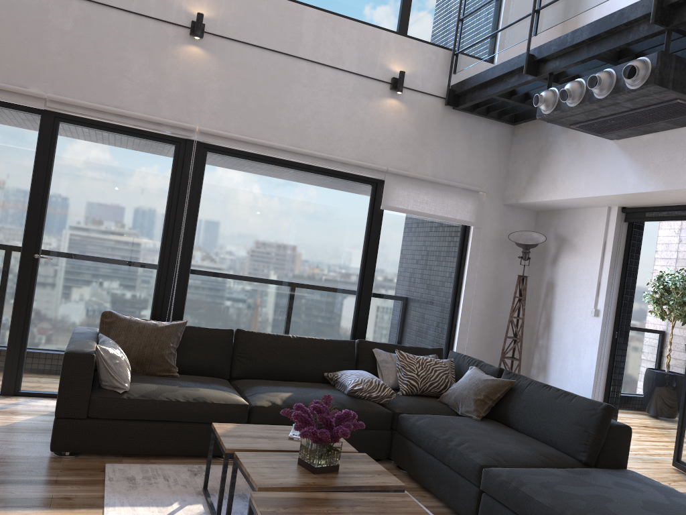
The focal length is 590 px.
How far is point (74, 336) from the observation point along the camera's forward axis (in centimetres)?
367

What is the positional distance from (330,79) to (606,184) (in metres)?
2.33

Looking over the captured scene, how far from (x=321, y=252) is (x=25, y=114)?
7.95 feet

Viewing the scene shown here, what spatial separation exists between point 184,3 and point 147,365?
2.71m

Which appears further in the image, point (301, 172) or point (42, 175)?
point (301, 172)

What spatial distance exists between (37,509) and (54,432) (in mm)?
658

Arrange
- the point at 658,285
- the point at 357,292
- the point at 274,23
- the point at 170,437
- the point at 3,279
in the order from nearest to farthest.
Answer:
the point at 170,437 < the point at 3,279 < the point at 274,23 < the point at 357,292 < the point at 658,285

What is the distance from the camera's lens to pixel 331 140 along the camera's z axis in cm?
495

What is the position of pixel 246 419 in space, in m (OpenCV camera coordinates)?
(-0.58, 0.91, 3.56)

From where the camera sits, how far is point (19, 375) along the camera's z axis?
426 centimetres

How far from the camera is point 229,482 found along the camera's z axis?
3.19m

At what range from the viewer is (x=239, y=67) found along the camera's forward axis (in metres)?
4.66

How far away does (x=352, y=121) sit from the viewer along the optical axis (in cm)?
501

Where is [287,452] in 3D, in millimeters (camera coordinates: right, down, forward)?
(-260, 863, 2763)

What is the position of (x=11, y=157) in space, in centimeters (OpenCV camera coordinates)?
(-233, -76, 418)

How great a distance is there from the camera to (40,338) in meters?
4.31

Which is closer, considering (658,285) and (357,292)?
(357,292)

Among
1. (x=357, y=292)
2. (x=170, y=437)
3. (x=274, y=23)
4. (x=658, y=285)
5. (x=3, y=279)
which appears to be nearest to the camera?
(x=170, y=437)

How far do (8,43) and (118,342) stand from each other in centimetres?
221

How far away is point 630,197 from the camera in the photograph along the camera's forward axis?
438 centimetres

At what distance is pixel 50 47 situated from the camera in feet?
13.7

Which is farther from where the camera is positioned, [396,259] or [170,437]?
[396,259]

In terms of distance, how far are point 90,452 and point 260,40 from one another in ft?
10.6
